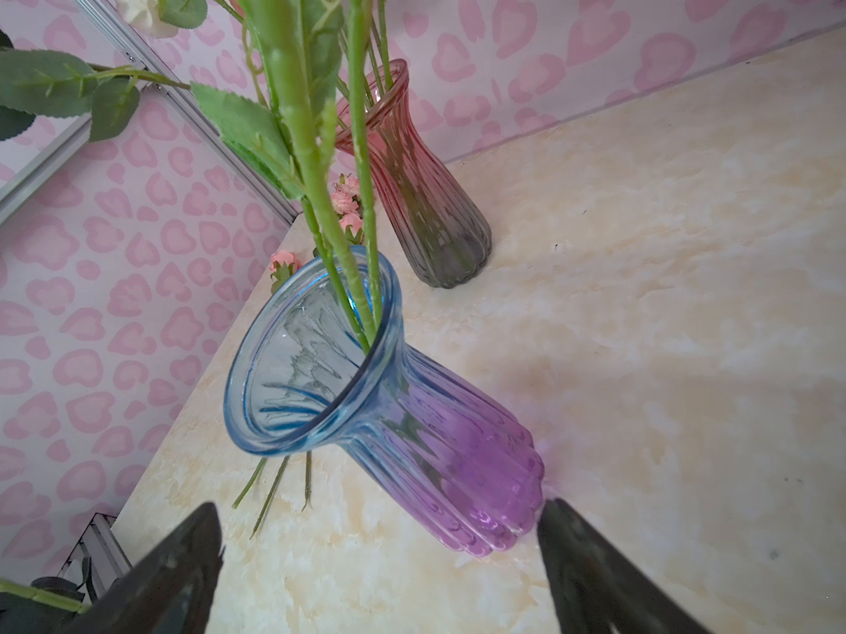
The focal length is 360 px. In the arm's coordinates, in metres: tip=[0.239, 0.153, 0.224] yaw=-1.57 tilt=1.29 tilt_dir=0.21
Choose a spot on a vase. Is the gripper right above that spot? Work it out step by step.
Vase: pixel (443, 232)
Going straight down, the gripper lands at: (571, 606)
Gap right in the picture: about -0.008 m
Gap up in the picture: about 0.303 m
Picture right, in the arm's axes = (cos(yaw), sin(yaw)) = (cos(-1.57), sin(-1.57)) = (0.001, -1.000)
Picture up, in the arm's axes = (-sin(yaw), cos(yaw)) = (1.000, 0.001)
Move = gap right * picture right + gap up * picture up = -0.008 * (0.001, -1.000) + 0.303 * (1.000, 0.001) = (0.303, 0.008) m
New position = tip + move = (0.239, 0.153) + (0.303, 0.008) = (0.542, 0.161) m
Distance to move = sqrt(0.303^2 + 0.008^2) = 0.303 m
Lined up (within 0.02 m)? 0.303 >= 0.02, so no
